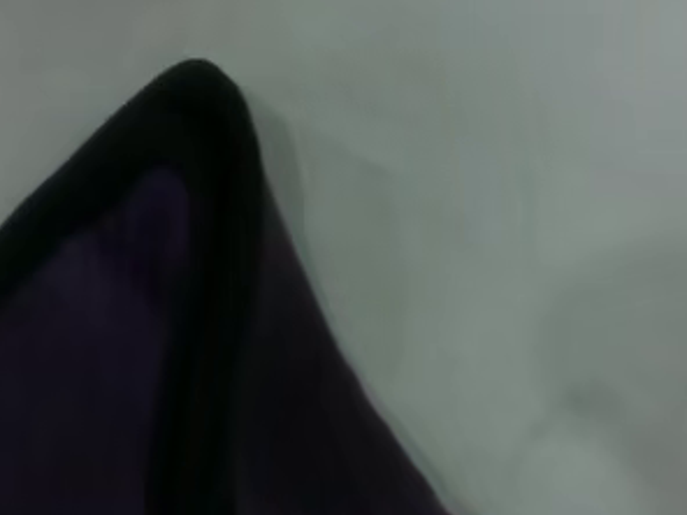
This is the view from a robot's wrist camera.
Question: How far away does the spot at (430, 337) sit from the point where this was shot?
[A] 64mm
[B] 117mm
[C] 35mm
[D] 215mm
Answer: D

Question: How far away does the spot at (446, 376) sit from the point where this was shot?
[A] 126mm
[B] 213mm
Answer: B

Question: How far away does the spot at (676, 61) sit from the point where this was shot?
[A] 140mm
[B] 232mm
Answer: B

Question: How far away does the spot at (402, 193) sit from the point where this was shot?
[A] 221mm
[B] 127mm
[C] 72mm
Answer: A

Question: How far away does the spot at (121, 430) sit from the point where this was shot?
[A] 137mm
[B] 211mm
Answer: B

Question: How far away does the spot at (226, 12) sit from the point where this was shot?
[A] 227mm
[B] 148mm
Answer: A

